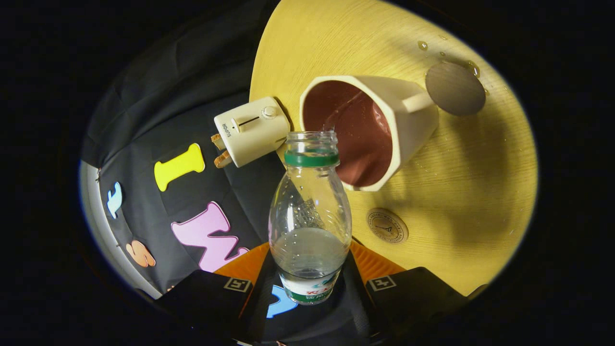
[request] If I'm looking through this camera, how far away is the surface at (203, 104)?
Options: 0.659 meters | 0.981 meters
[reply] 0.659 meters
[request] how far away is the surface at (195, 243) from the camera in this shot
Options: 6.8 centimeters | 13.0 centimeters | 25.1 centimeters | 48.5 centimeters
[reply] 48.5 centimeters
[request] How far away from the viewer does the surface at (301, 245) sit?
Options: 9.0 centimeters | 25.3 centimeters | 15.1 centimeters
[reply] 9.0 centimeters
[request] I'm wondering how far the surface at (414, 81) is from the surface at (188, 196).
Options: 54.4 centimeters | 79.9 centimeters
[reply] 79.9 centimeters
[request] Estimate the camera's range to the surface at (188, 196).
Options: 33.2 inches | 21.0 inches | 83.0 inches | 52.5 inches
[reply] 21.0 inches
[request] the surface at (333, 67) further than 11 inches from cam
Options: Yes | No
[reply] No
